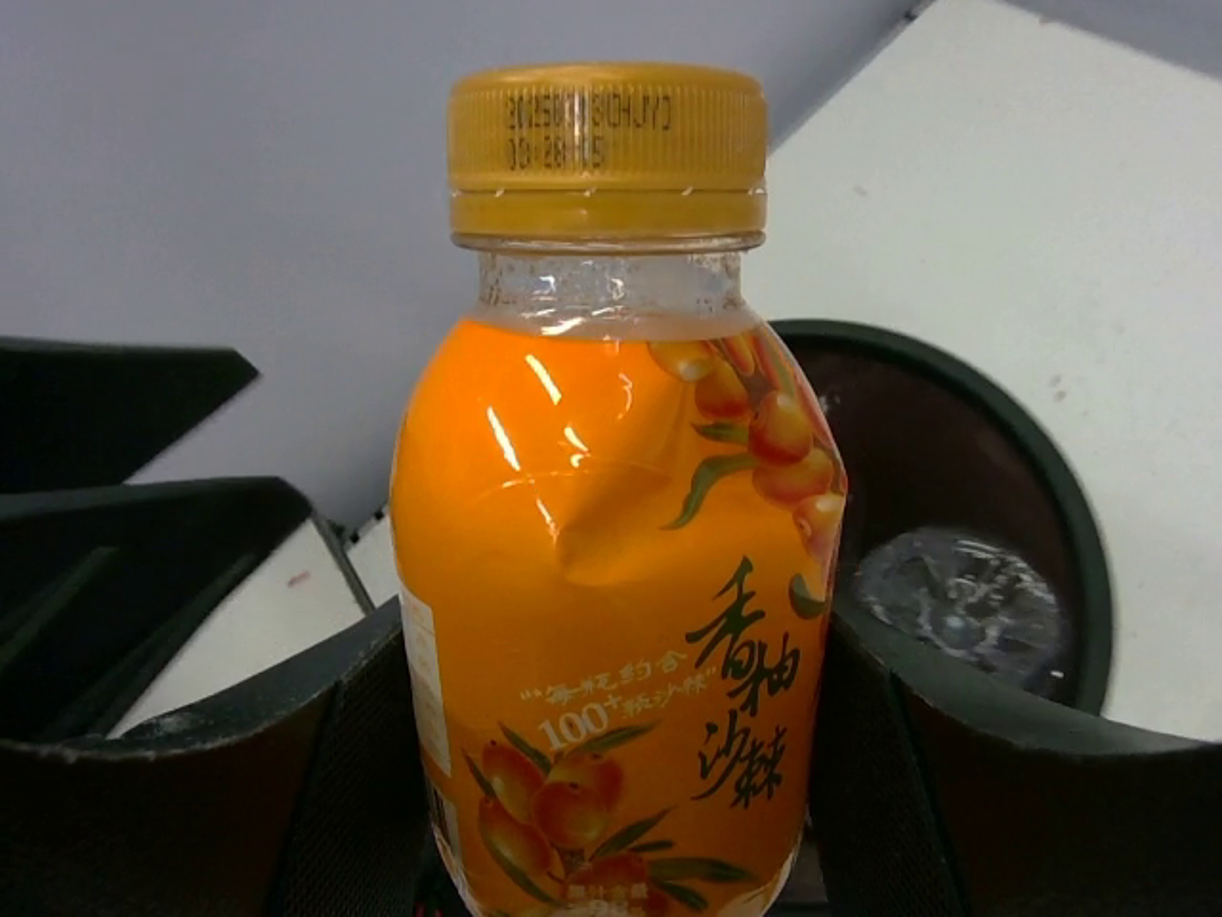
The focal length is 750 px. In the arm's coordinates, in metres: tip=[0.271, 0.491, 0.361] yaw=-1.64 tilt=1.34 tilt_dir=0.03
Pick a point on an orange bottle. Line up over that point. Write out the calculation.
Orange bottle: pixel (617, 488)
Going straight down, the gripper lands at: (619, 560)
Gap right in the image ≈ 0.026 m
Gap up in the image ≈ -0.015 m, ignoring height (the point only appears above the landing spot because of the viewpoint)
Image right, in the arm's axes = (cos(yaw), sin(yaw)) = (cos(-1.64), sin(-1.64)) = (-0.069, -0.998)
Image up, in the arm's axes = (-sin(yaw), cos(yaw)) = (0.998, -0.069)
Move = gap right · image right + gap up · image up = 0.026 · (-0.069, -0.998) + (-0.015) · (0.998, -0.069) = (-0.017, -0.025) m
Target = tip + move = (0.271, 0.491) + (-0.017, -0.025) = (0.254, 0.466) m
Distance to move = √((-0.017)² + (-0.025)²) = 0.030 m
Lined up already (within 0.02 m)? 0.030 ≥ 0.02, so no
